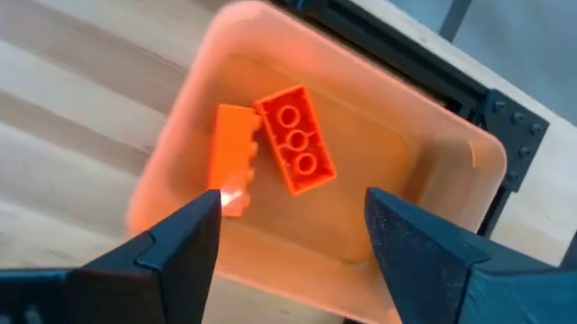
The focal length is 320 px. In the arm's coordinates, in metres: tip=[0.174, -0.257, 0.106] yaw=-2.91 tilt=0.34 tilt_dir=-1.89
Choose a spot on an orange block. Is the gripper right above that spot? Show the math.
Orange block: at (234, 147)
Spot straight below the gripper: (256, 165)
Gap right in the picture: about -0.014 m
Gap up in the picture: about 0.011 m
Picture right, in the arm's axes = (cos(yaw), sin(yaw)) = (cos(-2.91), sin(-2.91)) = (-0.973, -0.230)
Picture up, in the arm's axes = (-sin(yaw), cos(yaw)) = (0.230, -0.973)
Move = gap right * picture right + gap up * picture up = -0.014 * (-0.973, -0.230) + 0.011 * (0.230, -0.973) = (0.016, -0.007) m
Target = tip + move = (0.174, -0.257) + (0.016, -0.007) = (0.190, -0.264) m
Distance to move = sqrt(0.016^2 + (-0.007)^2) = 0.017 m
Lined up (within 0.02 m)? 0.017 < 0.02, so yes
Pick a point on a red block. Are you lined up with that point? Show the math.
Red block: at (285, 109)
Spot straight below the gripper: (256, 165)
Gap right in the picture: about 0.018 m
Gap up in the picture: about 0.035 m
Picture right, in the arm's axes = (cos(yaw), sin(yaw)) = (cos(-2.91), sin(-2.91)) = (-0.973, -0.230)
Picture up, in the arm's axes = (-sin(yaw), cos(yaw)) = (0.230, -0.973)
Move = gap right * picture right + gap up * picture up = 0.018 * (-0.973, -0.230) + 0.035 * (0.230, -0.973) = (-0.009, -0.038) m
Target = tip + move = (0.174, -0.257) + (-0.009, -0.038) = (0.165, -0.295) m
Distance to move = sqrt((-0.009)^2 + (-0.038)^2) = 0.039 m
Lined up (within 0.02 m)? 0.039 >= 0.02, so no
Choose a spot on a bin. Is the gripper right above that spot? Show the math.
Bin: at (405, 149)
Spot straight below the gripper: (256, 165)
Gap right in the picture: about 0.123 m
Gap up in the picture: about 0.006 m
Picture right, in the arm's axes = (cos(yaw), sin(yaw)) = (cos(-2.91), sin(-2.91)) = (-0.973, -0.230)
Picture up, in the arm's axes = (-sin(yaw), cos(yaw)) = (0.230, -0.973)
Move = gap right * picture right + gap up * picture up = 0.123 * (-0.973, -0.230) + 0.006 * (0.230, -0.973) = (-0.118, -0.034) m
Target = tip + move = (0.174, -0.257) + (-0.118, -0.034) = (0.056, -0.291) m
Distance to move = sqrt((-0.118)^2 + (-0.034)^2) = 0.123 m
Lined up (within 0.02 m)? 0.123 >= 0.02, so no
